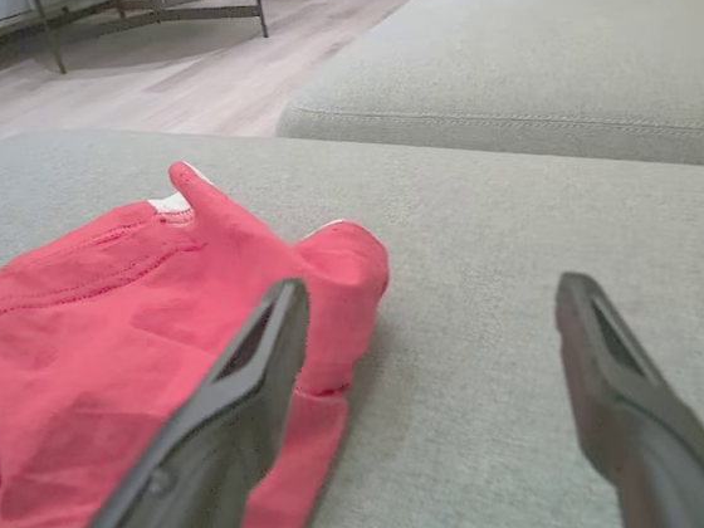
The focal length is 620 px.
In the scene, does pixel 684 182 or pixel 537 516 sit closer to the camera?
pixel 537 516

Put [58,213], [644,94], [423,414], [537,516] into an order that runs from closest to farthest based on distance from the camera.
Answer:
1. [537,516]
2. [423,414]
3. [58,213]
4. [644,94]

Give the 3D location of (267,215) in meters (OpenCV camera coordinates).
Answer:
(-0.048, -0.028, 0.363)

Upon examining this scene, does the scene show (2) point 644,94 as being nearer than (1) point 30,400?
No

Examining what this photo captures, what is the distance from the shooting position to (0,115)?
6.330 ft

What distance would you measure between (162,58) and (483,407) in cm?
231.1

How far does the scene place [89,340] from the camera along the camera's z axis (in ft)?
0.723

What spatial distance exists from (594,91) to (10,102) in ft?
6.497

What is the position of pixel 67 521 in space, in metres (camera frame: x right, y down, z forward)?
(-0.073, 0.066, 0.169)

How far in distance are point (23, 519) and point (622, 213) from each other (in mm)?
288

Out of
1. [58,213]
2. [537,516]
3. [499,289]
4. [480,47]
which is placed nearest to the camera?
[537,516]

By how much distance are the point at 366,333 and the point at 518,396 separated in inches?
2.35

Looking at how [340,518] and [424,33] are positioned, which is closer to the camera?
[340,518]

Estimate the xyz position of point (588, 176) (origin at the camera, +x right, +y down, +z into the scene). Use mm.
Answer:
(147, -54, 371)

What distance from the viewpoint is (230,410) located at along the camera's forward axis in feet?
0.270

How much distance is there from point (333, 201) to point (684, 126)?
1.163 ft

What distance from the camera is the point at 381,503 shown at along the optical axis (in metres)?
0.197

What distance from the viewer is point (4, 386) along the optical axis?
203mm

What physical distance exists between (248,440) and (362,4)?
2.885m

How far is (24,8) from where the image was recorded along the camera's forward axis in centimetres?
242.8

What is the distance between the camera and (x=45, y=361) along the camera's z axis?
0.700 feet

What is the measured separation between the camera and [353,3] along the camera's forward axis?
2.786 m

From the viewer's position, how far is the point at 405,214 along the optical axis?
34.6 cm
